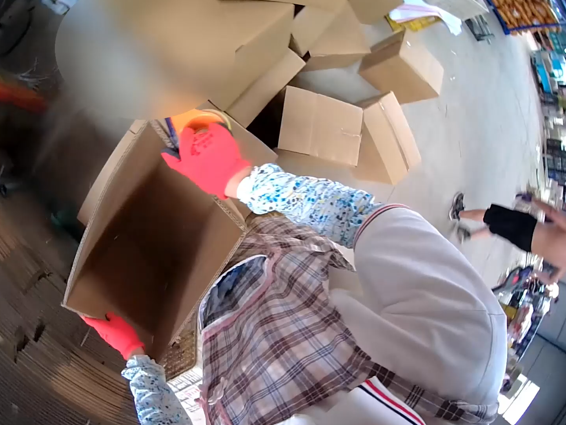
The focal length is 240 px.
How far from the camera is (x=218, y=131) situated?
342 millimetres

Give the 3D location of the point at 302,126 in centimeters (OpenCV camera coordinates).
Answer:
(8.0, -34.1, 92.9)

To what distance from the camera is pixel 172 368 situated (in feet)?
3.06

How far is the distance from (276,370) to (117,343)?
365mm

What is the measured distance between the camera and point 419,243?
0.23 meters

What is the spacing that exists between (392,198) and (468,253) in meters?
1.20

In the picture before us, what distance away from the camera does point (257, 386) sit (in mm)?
193

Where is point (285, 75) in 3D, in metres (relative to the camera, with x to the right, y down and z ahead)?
(0.021, -0.575, 0.907)

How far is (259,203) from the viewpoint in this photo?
0.34 metres

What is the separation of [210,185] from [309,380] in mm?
271

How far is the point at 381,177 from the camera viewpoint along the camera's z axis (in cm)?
155.1

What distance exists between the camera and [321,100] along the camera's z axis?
3.073ft

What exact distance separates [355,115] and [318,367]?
1.04 metres

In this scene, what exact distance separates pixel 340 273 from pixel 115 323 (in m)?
0.45

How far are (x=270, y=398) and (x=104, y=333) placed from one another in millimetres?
386

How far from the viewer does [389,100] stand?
3.514ft

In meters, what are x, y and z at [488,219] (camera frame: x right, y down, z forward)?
(1.817, 0.047, 1.555)

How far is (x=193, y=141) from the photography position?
32.3cm
